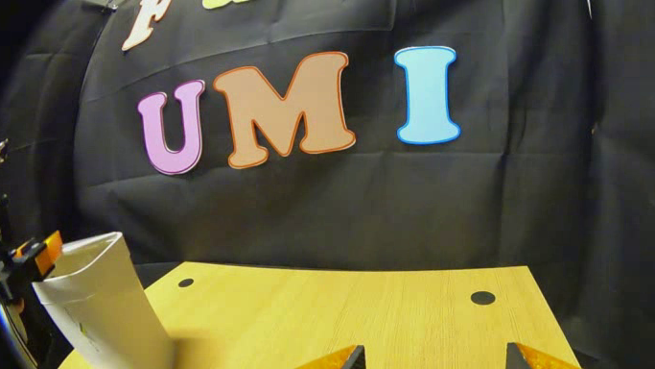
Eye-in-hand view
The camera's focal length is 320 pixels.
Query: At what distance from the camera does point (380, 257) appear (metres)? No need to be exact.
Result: 0.88 metres
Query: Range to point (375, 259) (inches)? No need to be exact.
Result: 35 inches
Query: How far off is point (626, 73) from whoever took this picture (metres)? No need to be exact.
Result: 0.55 metres
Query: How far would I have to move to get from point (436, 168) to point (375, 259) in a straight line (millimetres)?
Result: 343 millimetres
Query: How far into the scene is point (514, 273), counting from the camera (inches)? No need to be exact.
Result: 28 inches
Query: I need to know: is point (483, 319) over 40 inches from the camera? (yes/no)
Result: no
